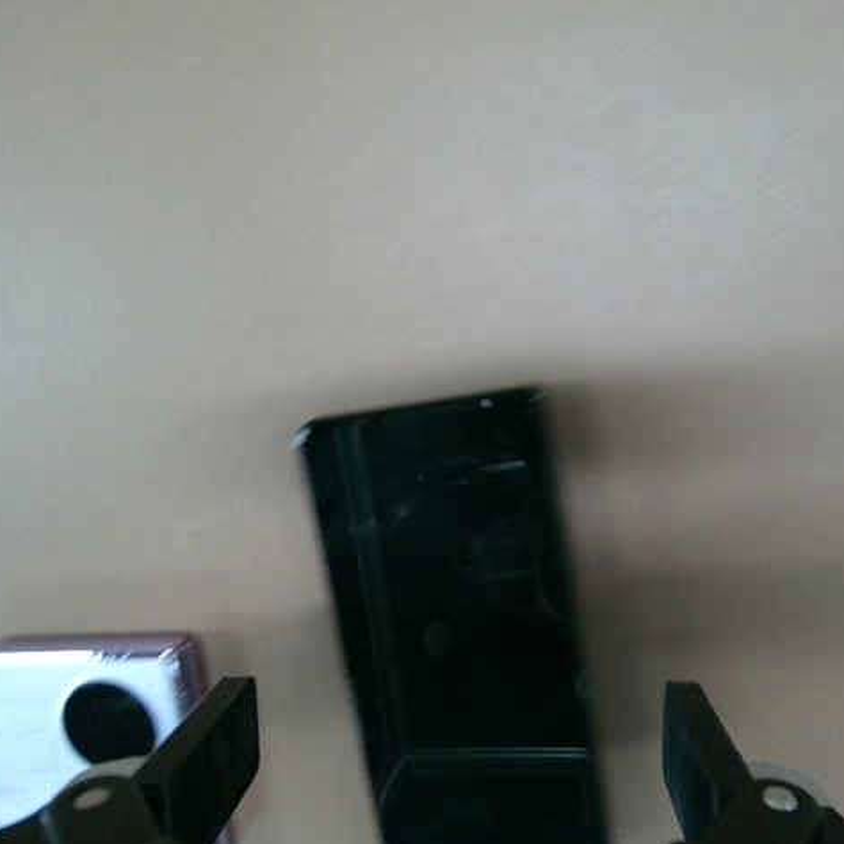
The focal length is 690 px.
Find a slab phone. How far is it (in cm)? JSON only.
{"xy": [456, 624], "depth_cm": 19.7}
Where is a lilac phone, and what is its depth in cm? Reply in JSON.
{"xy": [82, 722], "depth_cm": 21.3}
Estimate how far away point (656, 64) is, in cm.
17.4
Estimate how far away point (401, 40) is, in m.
0.180
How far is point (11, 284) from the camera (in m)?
0.205
